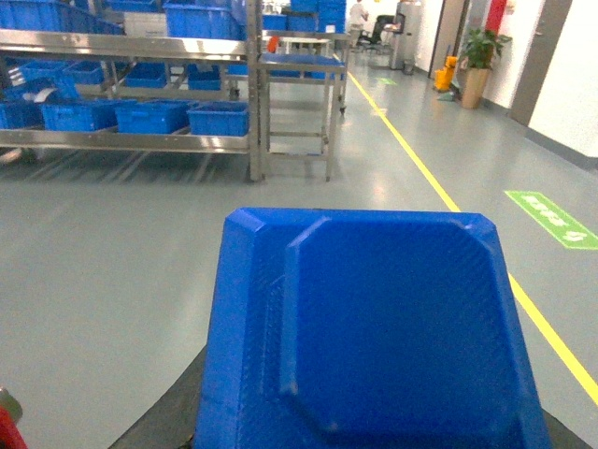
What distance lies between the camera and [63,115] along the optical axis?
2340mm

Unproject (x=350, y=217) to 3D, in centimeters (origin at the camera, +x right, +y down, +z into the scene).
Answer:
(0.7, -0.3, 6.4)

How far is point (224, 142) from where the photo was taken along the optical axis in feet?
7.808

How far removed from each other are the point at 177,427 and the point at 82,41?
254.6cm

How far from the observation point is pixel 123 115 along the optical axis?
7.626ft

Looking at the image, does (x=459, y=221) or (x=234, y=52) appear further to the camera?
(x=234, y=52)

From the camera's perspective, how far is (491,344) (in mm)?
63

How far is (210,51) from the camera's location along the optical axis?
2092 mm

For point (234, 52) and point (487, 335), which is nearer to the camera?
point (487, 335)

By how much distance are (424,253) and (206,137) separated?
2459 millimetres

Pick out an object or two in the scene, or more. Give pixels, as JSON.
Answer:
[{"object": "raised panel", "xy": [374, 327]}]

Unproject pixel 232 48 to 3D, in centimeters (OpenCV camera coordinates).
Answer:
(-41.5, -103.5, 209.2)

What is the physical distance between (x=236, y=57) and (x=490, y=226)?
233.4 cm

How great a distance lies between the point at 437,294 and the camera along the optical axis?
0.209 feet

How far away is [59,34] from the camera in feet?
6.604

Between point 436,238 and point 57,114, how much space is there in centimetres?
286.1

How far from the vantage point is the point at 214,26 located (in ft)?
6.736
